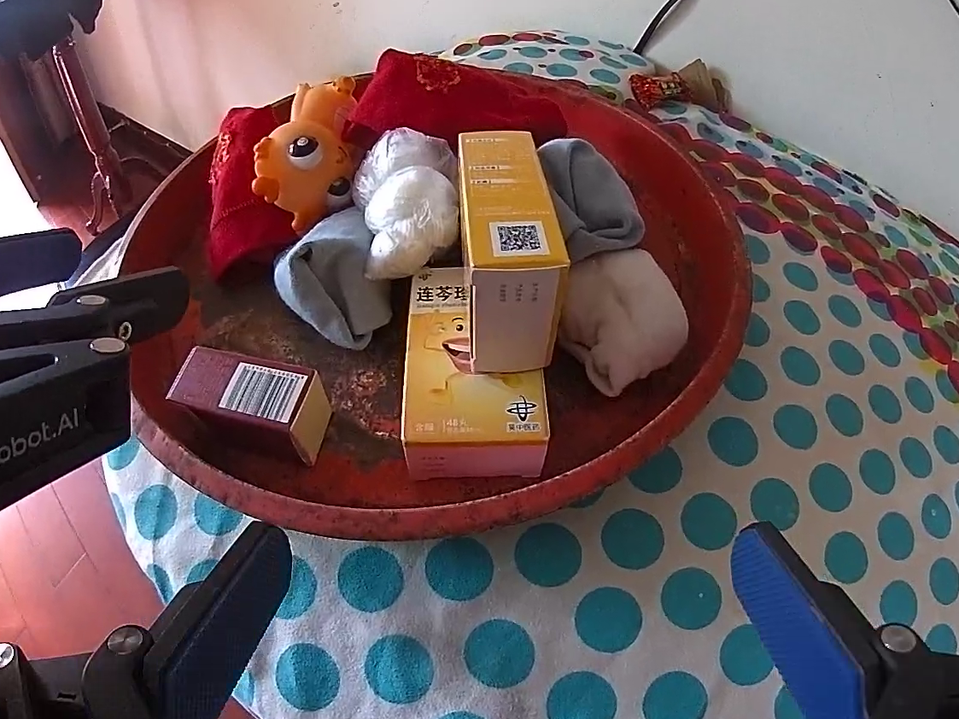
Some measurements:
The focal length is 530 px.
Query: To get the maroon box located at x=249, y=401 out of the picture by the shortest sideways route, do I slide it right or left?
Options: left | right
Result: left
Query: Moving sideways, through which edge could the red wrapper located at x=658, y=87 leave the frame only after the longer trip: left or right?
Options: left | right
Result: left
